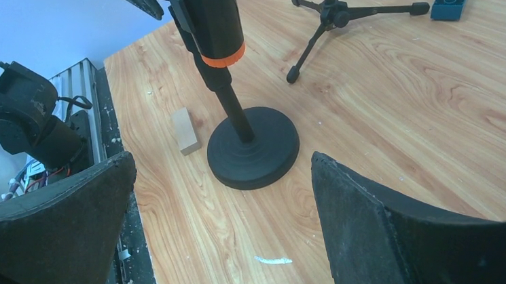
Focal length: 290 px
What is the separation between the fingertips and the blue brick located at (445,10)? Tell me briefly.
Something like 382 millimeters.
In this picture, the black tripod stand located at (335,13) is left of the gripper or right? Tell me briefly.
That's right.
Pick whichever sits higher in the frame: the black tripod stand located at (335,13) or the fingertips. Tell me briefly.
The black tripod stand located at (335,13) is higher in the frame.
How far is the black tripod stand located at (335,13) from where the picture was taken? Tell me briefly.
The black tripod stand located at (335,13) sits about 406 millimeters away.
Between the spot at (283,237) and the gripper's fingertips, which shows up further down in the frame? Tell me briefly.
The spot at (283,237) is further down in the frame.
